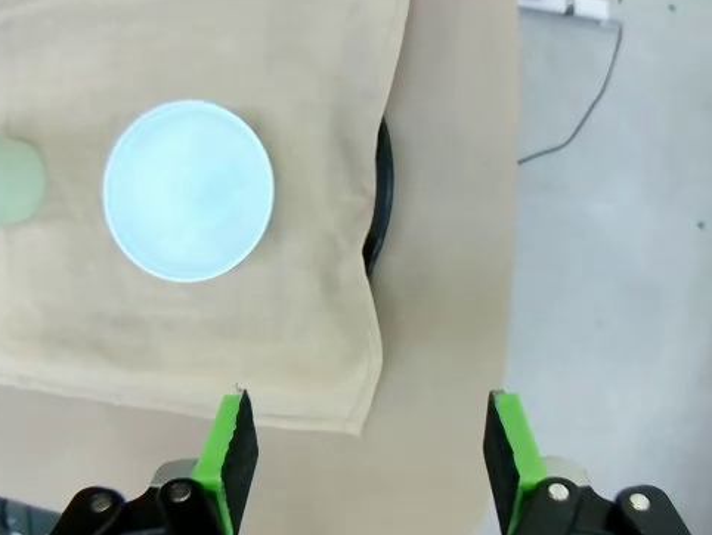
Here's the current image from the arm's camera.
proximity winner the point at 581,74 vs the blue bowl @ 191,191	the blue bowl @ 191,191
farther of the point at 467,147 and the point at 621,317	the point at 621,317
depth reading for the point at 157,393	398 millimetres
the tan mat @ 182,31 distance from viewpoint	359 millimetres
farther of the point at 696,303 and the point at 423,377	the point at 696,303
